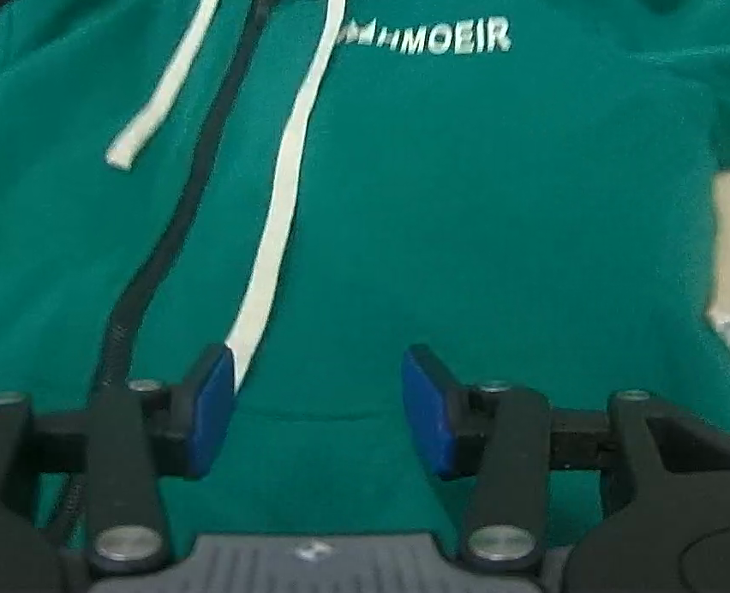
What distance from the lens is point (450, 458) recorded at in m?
0.10

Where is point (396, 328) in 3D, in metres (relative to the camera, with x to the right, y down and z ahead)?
(0.012, 0.012, 0.237)

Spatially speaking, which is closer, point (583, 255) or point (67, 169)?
point (583, 255)

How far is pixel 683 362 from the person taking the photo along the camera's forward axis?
7.56 inches

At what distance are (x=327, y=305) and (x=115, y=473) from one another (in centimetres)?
18.0

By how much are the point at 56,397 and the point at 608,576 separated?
0.783 ft

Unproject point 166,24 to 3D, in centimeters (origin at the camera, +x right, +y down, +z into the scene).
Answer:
(-14.1, -19.2, 40.7)

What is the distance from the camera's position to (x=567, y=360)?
212mm

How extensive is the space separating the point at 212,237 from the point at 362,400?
0.11 metres

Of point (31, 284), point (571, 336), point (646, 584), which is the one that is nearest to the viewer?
point (646, 584)

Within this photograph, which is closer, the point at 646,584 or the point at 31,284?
the point at 646,584

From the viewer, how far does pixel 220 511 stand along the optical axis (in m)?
0.21

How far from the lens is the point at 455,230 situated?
0.25 m

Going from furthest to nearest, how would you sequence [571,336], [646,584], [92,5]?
[92,5] > [571,336] > [646,584]

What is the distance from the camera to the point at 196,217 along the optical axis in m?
0.30

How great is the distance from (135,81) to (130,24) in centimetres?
5.9

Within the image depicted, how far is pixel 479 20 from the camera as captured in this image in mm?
340

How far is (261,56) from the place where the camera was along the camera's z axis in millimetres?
370

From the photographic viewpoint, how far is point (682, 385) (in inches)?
7.40

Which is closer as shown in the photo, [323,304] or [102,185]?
[323,304]

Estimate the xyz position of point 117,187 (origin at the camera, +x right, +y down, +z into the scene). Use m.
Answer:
(-0.131, -0.056, 0.317)

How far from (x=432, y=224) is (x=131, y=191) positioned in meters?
0.16

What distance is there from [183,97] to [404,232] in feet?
0.61
